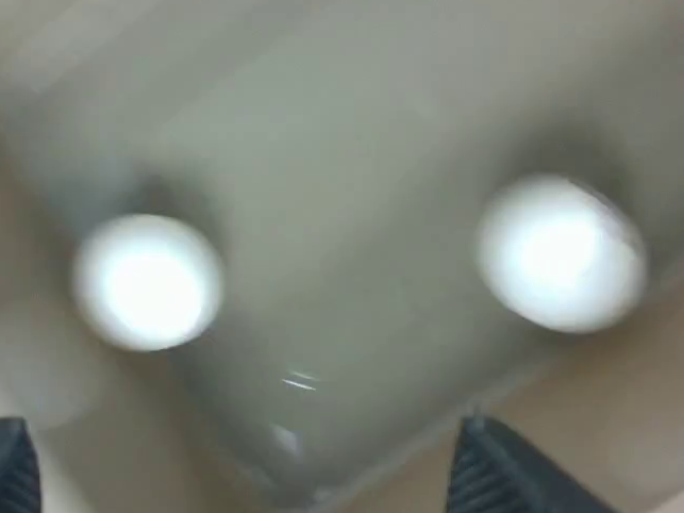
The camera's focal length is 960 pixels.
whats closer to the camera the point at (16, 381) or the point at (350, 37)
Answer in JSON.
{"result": "point at (16, 381)"}
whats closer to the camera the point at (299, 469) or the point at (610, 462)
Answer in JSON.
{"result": "point at (610, 462)"}
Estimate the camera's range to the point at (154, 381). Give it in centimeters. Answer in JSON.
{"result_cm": 26.7}
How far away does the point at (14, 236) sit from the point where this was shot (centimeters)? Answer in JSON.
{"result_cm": 24.6}
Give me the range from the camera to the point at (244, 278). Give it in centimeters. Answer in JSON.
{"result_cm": 26.9}
